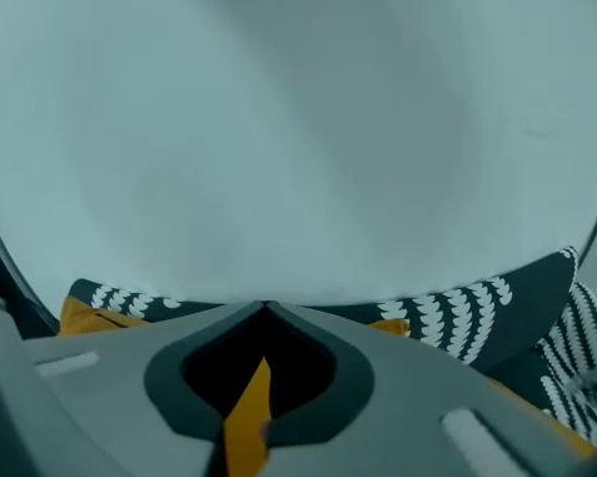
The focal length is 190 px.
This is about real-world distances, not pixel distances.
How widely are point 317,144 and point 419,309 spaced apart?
1.053 ft

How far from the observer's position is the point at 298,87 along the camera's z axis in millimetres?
165

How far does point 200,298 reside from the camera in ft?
1.093

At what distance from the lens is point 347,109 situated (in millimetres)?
181

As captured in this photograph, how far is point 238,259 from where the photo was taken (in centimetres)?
28.5

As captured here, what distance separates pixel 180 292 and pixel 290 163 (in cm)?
31.9

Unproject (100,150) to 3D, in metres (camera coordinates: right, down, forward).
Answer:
(-0.302, -0.128, 0.178)

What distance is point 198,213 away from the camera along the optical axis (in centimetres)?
24.2

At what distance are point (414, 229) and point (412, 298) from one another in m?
0.139

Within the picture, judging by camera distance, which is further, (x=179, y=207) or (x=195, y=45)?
(x=179, y=207)

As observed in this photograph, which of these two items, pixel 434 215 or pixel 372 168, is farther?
pixel 434 215

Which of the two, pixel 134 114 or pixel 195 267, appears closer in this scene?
pixel 134 114

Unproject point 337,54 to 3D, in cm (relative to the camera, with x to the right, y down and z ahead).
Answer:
(4.9, -19.0, 14.7)

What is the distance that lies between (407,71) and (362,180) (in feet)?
0.464

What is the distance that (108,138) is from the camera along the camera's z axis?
17.0 cm

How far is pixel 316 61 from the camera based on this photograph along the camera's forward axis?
15.1 centimetres

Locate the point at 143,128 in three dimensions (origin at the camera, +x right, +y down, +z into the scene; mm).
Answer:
(-200, -141, 172)

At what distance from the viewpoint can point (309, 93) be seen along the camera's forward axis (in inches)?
6.68

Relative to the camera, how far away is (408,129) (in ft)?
0.633

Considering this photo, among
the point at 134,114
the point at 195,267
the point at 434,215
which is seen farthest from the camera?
the point at 195,267

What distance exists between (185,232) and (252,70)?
9.39 inches

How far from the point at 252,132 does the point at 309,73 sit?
0.299 ft

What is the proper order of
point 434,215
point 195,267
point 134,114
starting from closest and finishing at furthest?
point 134,114 < point 434,215 < point 195,267
